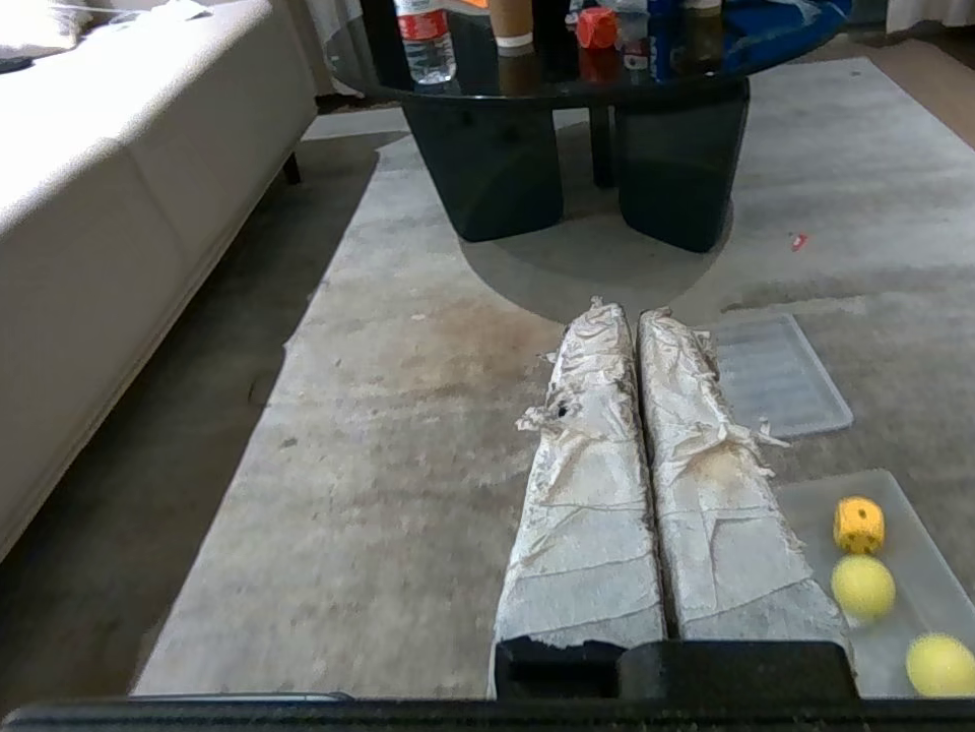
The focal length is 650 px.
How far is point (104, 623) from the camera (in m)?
0.83
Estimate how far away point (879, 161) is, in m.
1.60
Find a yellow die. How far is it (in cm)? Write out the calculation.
Location: (859, 516)
Opposite edges: (834, 525), (884, 525)
Size in pixels = 884 − 834 = 50 px
Actual size ≈ 5.7 cm
Depth = focal length × actual size / size in pixels = 650 × 5.7 / 50 = 74.1 cm
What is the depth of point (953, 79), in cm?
197.3
